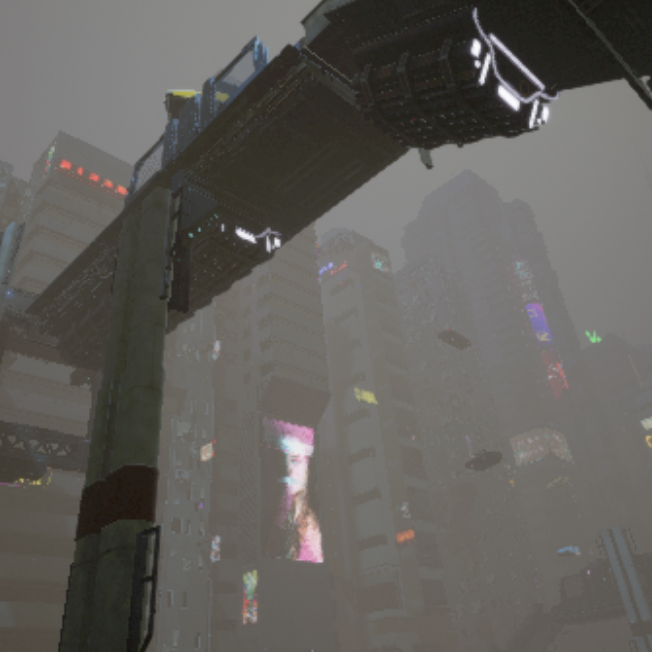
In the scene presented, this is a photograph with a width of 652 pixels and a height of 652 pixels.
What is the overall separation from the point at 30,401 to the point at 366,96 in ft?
149

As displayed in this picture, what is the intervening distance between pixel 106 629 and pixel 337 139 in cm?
1408

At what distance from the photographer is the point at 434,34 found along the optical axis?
14.0 metres

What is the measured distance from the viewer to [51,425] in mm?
52699

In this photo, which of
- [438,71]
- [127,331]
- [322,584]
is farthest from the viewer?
[322,584]

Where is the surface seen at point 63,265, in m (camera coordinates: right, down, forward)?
(-25.10, -6.13, 59.13)

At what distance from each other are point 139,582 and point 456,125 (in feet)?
41.2

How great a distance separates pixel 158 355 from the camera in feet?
50.2

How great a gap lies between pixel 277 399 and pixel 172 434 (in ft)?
42.5

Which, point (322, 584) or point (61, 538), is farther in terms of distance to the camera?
point (322, 584)

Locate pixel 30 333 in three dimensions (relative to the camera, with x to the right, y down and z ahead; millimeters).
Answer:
(-12988, 147, 27567)

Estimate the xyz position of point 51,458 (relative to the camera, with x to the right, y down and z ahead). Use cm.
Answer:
(-1262, 583, 2964)

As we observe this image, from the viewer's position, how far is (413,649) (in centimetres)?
8521

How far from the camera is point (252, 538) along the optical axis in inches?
2557

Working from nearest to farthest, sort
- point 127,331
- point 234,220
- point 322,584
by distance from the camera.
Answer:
point 127,331 → point 234,220 → point 322,584

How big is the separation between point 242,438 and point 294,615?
59.0 ft

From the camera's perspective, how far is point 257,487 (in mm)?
66468

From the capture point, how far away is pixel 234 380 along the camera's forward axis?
74.2m

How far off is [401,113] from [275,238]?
8187mm

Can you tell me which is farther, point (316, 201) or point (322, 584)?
point (322, 584)

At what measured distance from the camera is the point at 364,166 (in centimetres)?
2030

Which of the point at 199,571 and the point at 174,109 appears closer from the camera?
the point at 174,109

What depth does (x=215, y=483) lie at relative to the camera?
67.7m
